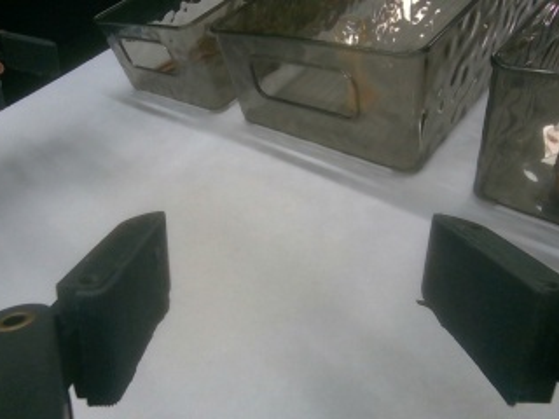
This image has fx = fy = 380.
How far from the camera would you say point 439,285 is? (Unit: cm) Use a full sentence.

The distance between the lens and point 439,285 is 9.4 centimeters.

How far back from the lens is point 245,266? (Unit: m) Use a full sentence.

Point 245,266 lies at roughly 0.210 meters from the camera.

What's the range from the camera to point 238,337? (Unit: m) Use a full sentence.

The range from the camera to point 238,337 is 0.181 meters.

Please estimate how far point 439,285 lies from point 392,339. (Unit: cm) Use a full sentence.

The estimated distance from point 392,339 to point 439,285 is 8.1 centimeters.

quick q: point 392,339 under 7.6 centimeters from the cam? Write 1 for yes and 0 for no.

0

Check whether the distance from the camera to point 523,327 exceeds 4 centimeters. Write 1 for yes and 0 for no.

1

